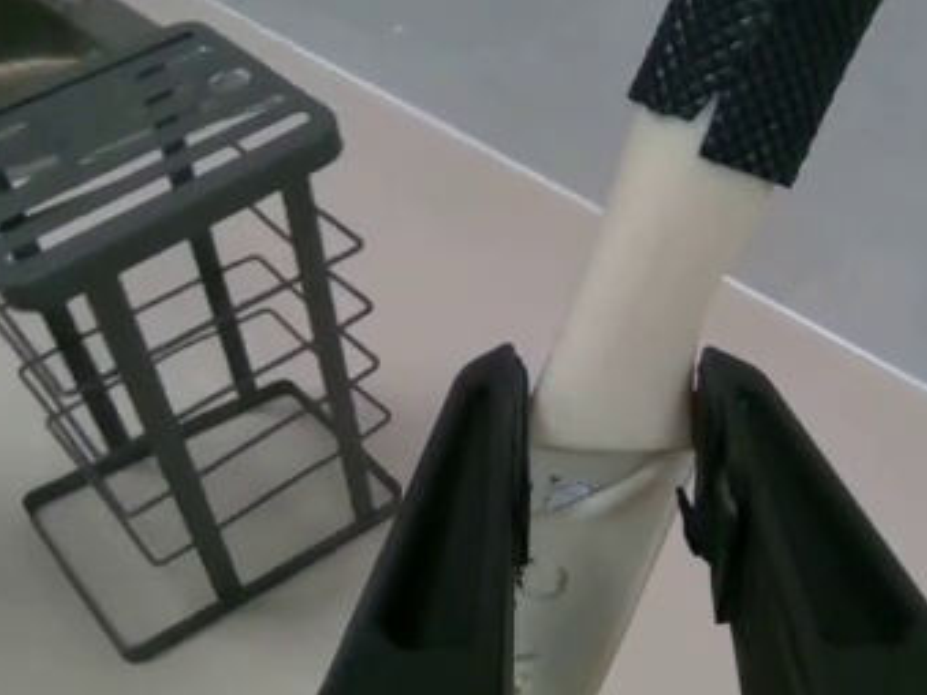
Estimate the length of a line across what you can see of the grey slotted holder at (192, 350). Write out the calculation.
Physical span: about 22.3 cm
Edges: (90, 66), (276, 581)
Span in pixels = sqrt((276 - 90)^2 + (581 - 66)^2) = 548 px
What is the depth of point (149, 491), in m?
0.437
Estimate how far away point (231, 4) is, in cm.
88.1
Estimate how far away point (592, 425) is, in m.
0.113
